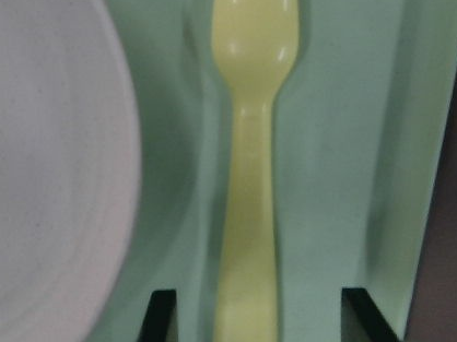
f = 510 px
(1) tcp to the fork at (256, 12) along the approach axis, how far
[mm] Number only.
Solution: 6
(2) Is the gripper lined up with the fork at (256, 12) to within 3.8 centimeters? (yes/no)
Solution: no
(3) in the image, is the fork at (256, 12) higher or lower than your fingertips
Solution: higher
